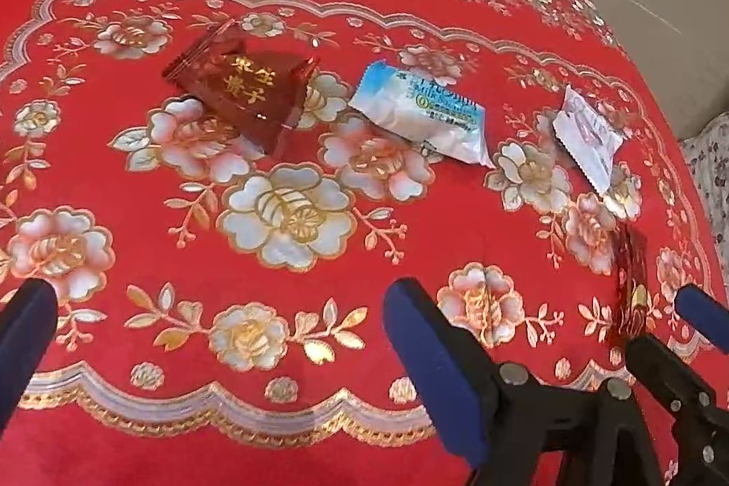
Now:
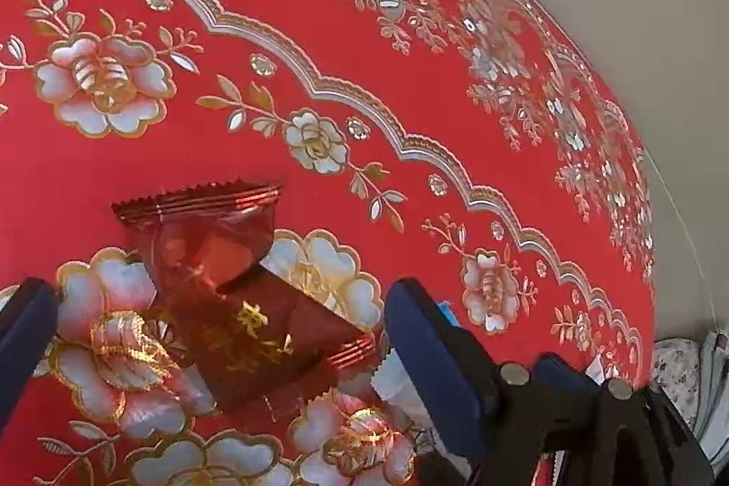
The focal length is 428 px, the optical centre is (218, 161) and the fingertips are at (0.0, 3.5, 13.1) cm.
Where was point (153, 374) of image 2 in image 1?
[219, 146]
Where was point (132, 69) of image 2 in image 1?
[144, 28]
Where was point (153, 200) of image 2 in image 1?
[181, 58]
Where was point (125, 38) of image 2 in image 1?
[134, 17]
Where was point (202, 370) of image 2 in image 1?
[246, 135]
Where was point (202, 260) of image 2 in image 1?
[210, 59]
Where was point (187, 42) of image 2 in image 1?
[168, 8]
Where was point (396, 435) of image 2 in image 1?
[403, 151]
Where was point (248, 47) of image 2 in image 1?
out of view
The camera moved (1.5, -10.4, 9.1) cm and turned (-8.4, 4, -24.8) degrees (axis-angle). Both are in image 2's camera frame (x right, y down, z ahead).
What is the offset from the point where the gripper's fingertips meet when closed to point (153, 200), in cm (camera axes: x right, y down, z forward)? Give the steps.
Match in image 1: (181, 58)
Lens distortion: small
With the camera's turn undone = (181, 58) rotated by (8.4, -4, 24.8) degrees = (212, -23)
Shift in y = -23 − 200 = -223 px
Pixels from centre = -23 − 161 = -184 px
Depth = (focal length × move down − pixels from centre × move ahead) ÷ shift = (428 × (-10.4) − (-184) × 9.1) ÷ (-223) = (-4451.2 − (-1674.4)) ÷ (-223) = -2776.8 ÷ (-223) = 12.5 cm
Right of the camera = (x − centre x) × depth ÷ focal length = (153 − 218) × 12.5 ÷ 428 = -1.9 cm
Down from the camera = (y − centre y) × depth ÷ focal length = (200 − 161) × 12.5 ÷ 428 = 1.1 cm
Offset = (right, down, depth) − fingertips = (-1.9, 1.1, 12.5) − (0.0, 3.5, 13.1) = (-1.9, -2.4, -0.6) cm
Would closing now pinch that exact spot? no
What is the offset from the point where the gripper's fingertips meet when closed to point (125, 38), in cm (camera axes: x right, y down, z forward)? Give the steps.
Match in image 1: (134, 17)
Lens distortion: too large to triangulate
Depth ≈ 15.7 cm
Right of the camera ≈ -3.6 cm
Down from the camera ≈ -4.7 cm
Offset = (right, down, depth) − fingertips = (-3.6, -4.7, 15.7) − (0.0, 3.5, 13.1) = (-3.6, -8.2, 2.6) cm
Would closing now pinch that exact spot? no
